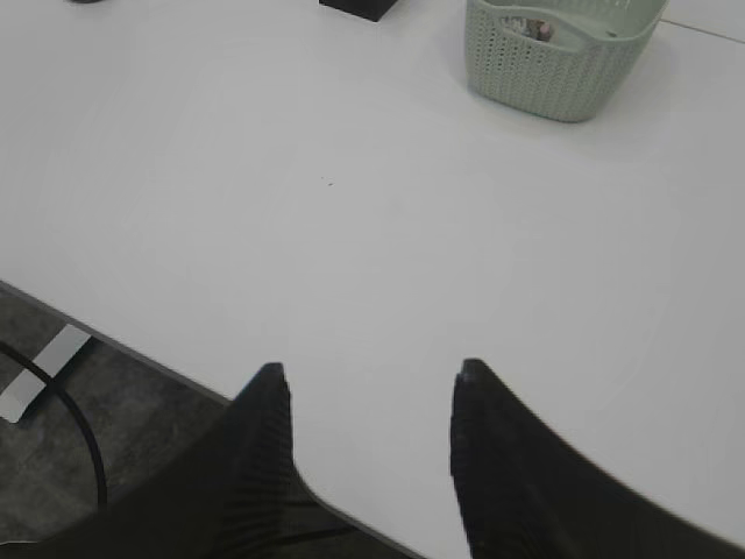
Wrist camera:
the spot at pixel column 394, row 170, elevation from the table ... 0.000 m
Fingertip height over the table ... 0.220 m
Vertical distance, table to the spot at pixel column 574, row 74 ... 0.057 m
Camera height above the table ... 0.332 m
